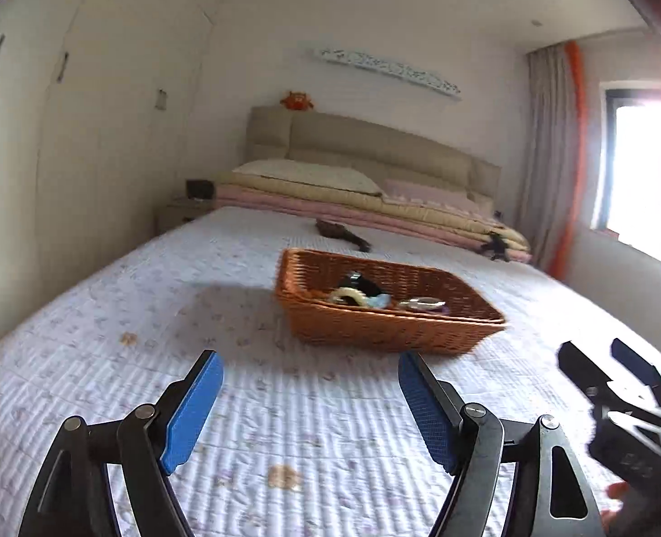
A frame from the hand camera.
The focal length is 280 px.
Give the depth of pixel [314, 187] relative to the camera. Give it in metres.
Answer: About 1.22 metres.
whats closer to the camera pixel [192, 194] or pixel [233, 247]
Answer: Pixel [233, 247].
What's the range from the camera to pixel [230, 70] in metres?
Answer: About 1.57 metres.
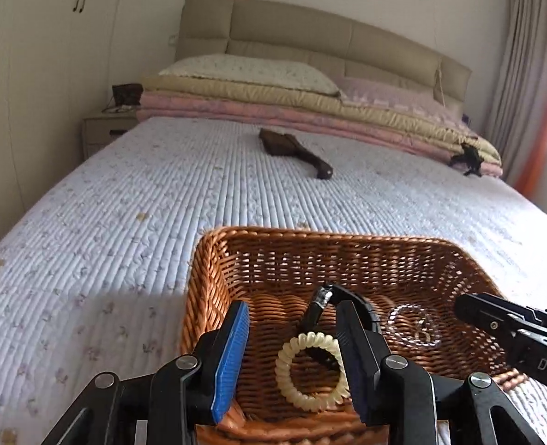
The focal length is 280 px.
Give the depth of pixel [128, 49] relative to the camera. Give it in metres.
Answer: About 1.38 metres.
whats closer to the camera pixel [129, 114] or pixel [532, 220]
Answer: Pixel [532, 220].
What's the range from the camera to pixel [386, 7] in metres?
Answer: About 1.33 metres.
